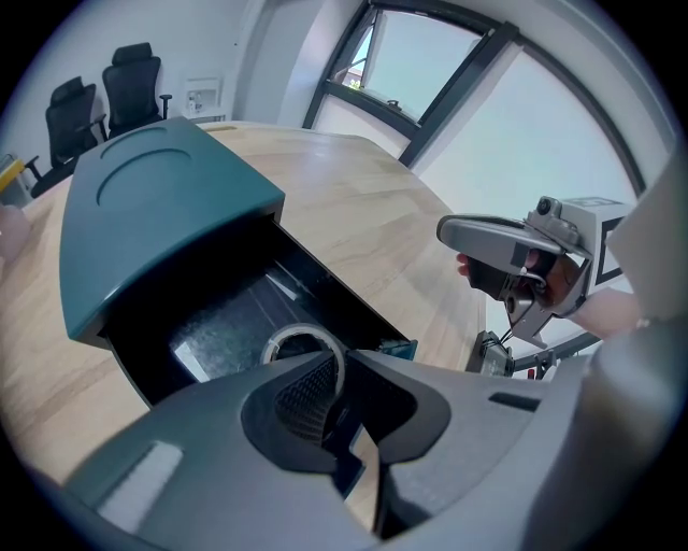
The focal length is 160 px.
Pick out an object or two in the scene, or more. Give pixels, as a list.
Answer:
- teal box (162,205)
- small pale ring (282,337)
- black drawer (219,318)

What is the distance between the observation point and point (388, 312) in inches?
7.20

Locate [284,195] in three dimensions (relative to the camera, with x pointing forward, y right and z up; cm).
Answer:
(10.6, -4.1, 5.5)

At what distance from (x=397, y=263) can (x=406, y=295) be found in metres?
0.05

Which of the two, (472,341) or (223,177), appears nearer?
(223,177)

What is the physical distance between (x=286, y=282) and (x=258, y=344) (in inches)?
2.31

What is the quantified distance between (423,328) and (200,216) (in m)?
0.24

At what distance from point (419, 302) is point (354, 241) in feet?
0.41

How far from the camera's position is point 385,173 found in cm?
43.5

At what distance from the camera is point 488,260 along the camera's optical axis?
10.6 cm

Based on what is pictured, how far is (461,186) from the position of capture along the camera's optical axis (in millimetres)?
770

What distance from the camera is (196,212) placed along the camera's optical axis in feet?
0.23

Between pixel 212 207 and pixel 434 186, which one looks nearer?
pixel 212 207

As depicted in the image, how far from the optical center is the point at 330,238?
7.97 inches

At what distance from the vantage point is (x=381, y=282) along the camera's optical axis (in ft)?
0.66

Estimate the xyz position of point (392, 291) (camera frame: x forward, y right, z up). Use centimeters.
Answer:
(20.3, 6.5, -2.4)

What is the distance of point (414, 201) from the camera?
0.41 meters

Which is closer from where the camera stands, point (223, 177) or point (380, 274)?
point (223, 177)
